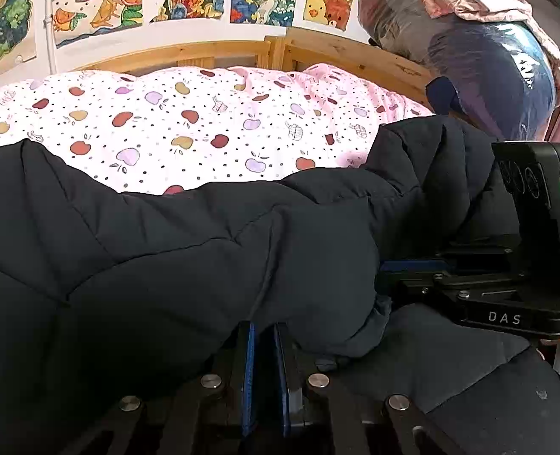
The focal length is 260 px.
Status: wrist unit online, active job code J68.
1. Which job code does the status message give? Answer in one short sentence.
The active job code is J68.
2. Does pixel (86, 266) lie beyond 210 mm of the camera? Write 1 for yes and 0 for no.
0
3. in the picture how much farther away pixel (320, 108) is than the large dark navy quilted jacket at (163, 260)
approximately 206 mm
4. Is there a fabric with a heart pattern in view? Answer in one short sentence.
Yes, there is a pale fabric with hearts on it.
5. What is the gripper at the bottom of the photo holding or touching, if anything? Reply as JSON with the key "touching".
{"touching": "dark puffy fabric"}
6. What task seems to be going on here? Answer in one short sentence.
Grippers seem to be handling or folding a dark piece of fabric on a bed.
